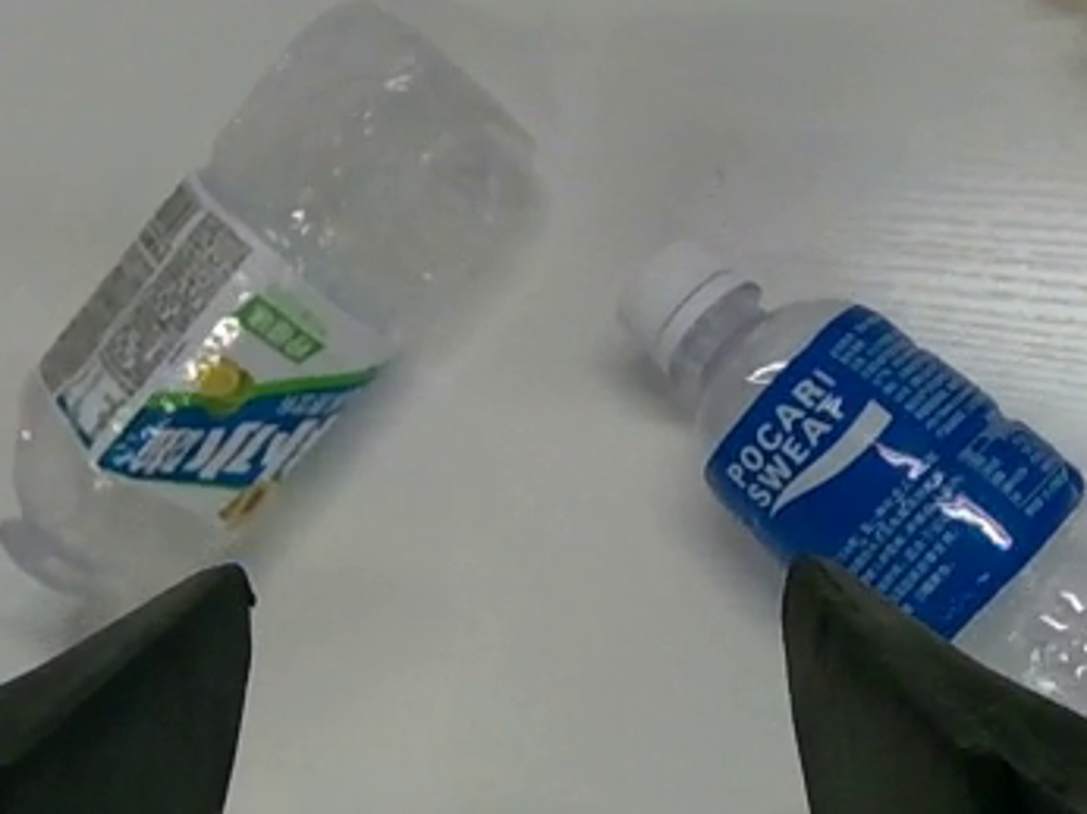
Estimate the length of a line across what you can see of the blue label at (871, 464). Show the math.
True size ~ 6.7 cm
Opposite edges: (773, 381), (1008, 580)
Size in the image = sqrt((1008 - 773)**2 + (580 - 381)**2) = 308 px
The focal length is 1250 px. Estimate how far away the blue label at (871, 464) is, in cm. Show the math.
Distance = focal length * true size / size in the image = 1250 * 6.7 / 308 = 27.2 cm
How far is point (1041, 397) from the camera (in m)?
0.32
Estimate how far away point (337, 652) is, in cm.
36.4
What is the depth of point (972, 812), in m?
0.08
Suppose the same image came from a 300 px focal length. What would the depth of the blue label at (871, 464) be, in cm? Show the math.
Distance = focal length * true size / size in the image = 300 * 6.7 / 308 = 6.5 cm
